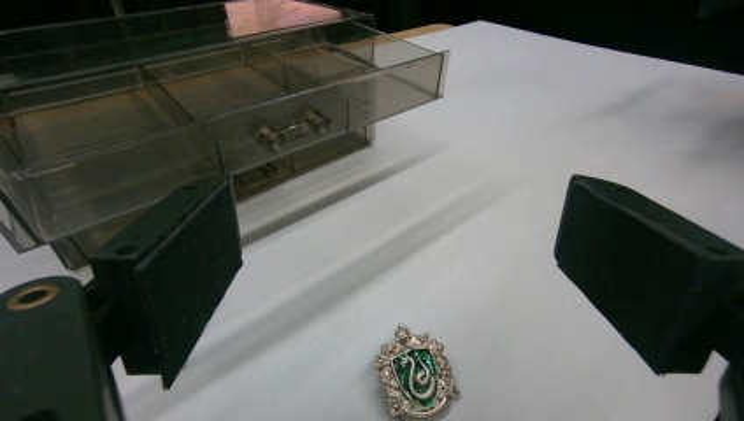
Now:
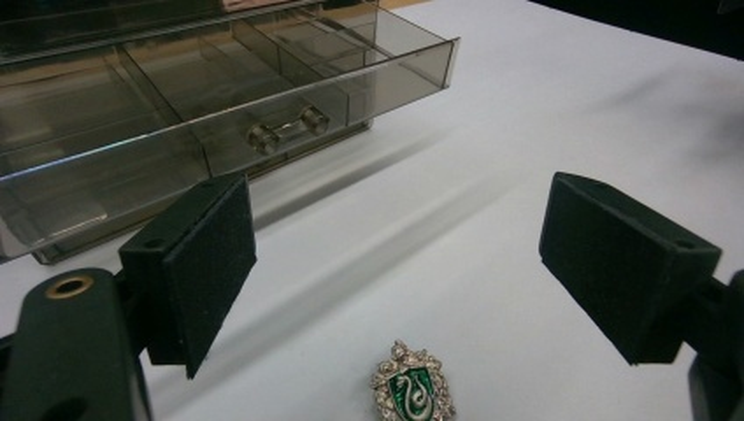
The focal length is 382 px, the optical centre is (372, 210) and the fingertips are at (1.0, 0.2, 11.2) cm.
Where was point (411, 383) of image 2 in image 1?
[414, 363]
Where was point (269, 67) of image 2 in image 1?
[277, 86]
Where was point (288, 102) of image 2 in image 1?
[294, 108]
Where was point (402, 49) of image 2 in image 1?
[396, 62]
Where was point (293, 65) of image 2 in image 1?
[299, 81]
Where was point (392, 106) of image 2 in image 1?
[389, 113]
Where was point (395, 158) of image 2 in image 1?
[397, 169]
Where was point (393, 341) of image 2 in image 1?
[397, 325]
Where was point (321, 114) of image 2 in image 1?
[323, 117]
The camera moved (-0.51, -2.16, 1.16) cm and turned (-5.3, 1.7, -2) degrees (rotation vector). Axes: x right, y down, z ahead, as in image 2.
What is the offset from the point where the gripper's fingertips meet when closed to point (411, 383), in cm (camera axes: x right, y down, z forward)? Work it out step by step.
In image 1: (414, 363)
Lens distortion: small
Corrected for the turn = (414, 363) rotated by (5.3, -1.7, 2) degrees = (397, 324)
Disparity in y = 324 - 383 = -59 px
Pixels from centre = 324 - 210 = 114 px
Depth = (focal length × move down - pixels from centre × move ahead) / disparity = (382 × (-2.16) - 114 × 1.16) / (-59) = (-825.12 - 132.24) / (-59) = -957.36 / (-59) = 16.2 cm
Right of the camera = (x - centre x) × depth / focal length = (411 - 372) × 16.2 / 382 = 1.7 cm
Down from the camera = (y - centre y) × depth / focal length = (383 - 210) × 16.2 / 382 = 7.3 cm
Offset = (right, down, depth) - fingertips = (1.7, 7.3, 16.2) - (1.0, 0.2, 11.2) = (0.7, 7.1, 5.0) cm
Would the fingertips close on that exact spot? no
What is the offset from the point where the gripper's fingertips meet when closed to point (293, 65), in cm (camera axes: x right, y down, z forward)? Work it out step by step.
In image 1: (299, 81)
Lens distortion: small
Corrected for the turn = (299, 81) rotated by (5.3, -1.7, 2) degrees = (290, 36)
Disparity in y = 36 - 65 = -29 px
Pixels from centre = 36 - 210 = -174 px
Depth = (focal length × move down - pixels from centre × move ahead) / disparity = (382 × (-2.16) - (-174) × 1.16) / (-29) = (-825.12 - (-201.84)) / (-29) = -623.28 / (-29) = 21.5 cm
Right of the camera = (x - centre x) × depth / focal length = (293 - 372) × 21.5 / 382 = -4.4 cm
Down from the camera = (y - centre y) × depth / focal length = (65 - 210) × 21.5 / 382 = -8.2 cm
Offset = (right, down, depth) - fingertips = (-4.4, -8.2, 21.5) - (1.0, 0.2, 11.2) = (-5.4, -8.4, 10.3) cm
Would the fingertips close on that exact spot? no
